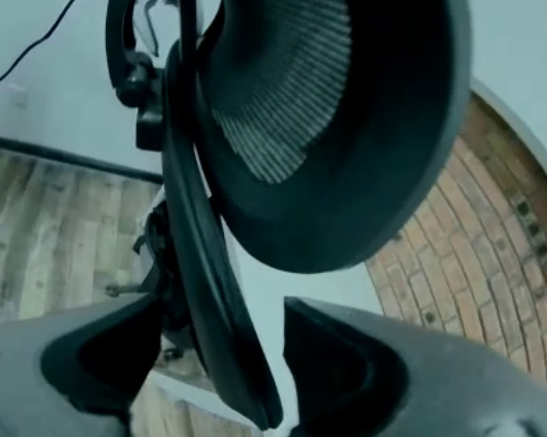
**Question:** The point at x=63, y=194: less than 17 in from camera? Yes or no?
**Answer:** no

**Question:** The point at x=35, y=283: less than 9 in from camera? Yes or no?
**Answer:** no

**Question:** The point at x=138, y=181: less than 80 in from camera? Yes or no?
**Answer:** yes

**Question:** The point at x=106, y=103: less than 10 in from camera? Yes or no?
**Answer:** no

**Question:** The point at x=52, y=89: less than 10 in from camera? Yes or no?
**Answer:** no

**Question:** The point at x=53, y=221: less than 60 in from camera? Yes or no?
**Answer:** yes

